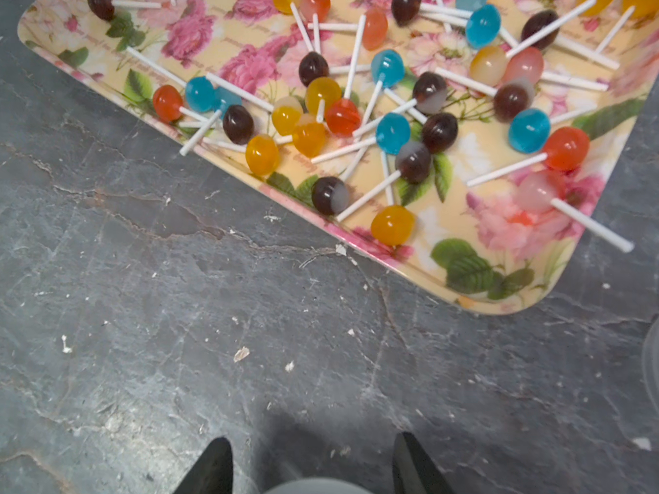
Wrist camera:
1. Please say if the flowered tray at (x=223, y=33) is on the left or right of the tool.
left
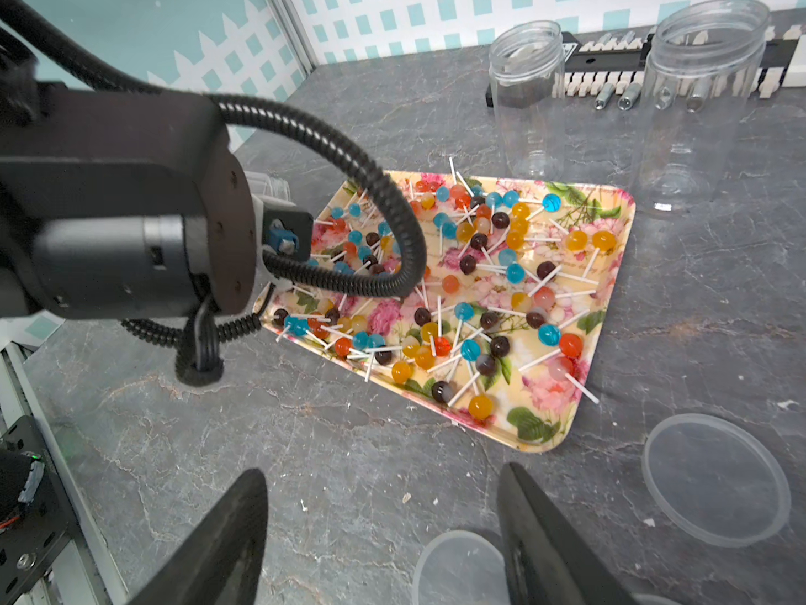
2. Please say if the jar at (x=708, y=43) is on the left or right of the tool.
right
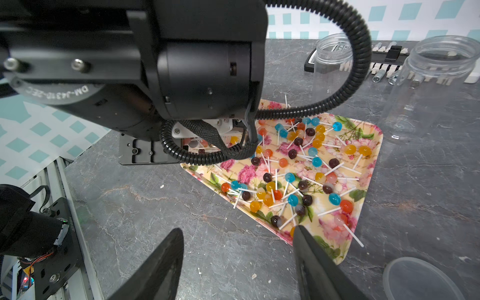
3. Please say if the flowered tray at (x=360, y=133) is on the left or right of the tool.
right
